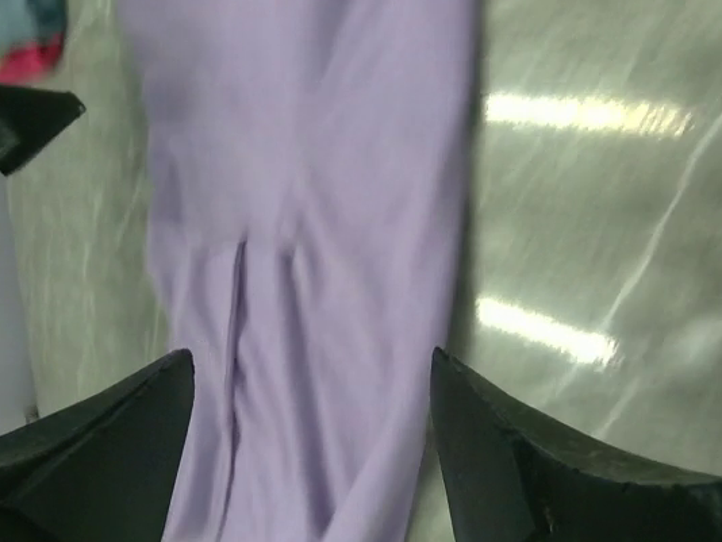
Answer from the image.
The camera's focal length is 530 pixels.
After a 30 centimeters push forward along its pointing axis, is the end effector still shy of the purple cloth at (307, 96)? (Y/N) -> N.
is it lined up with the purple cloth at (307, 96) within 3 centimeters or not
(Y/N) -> Y.
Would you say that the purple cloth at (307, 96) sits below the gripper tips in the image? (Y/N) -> N.
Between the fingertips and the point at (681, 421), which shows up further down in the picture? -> The point at (681, 421).
